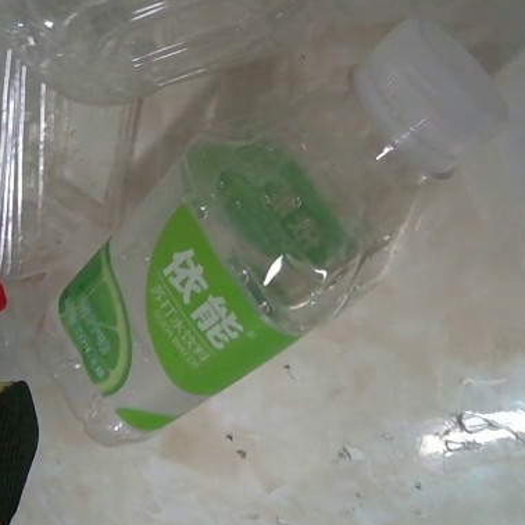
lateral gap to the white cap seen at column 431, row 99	right by 0.03m
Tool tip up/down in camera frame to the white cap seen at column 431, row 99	up
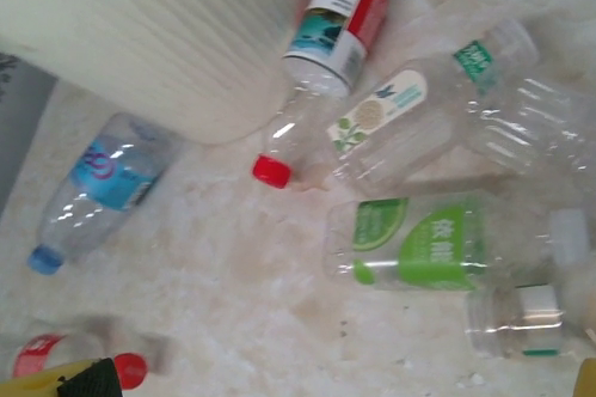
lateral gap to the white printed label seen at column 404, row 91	right by 0.04m
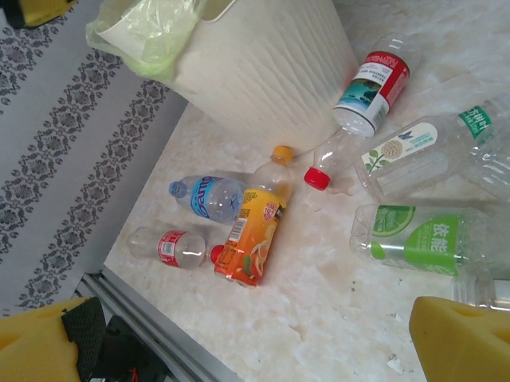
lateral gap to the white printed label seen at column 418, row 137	right by 0.17m
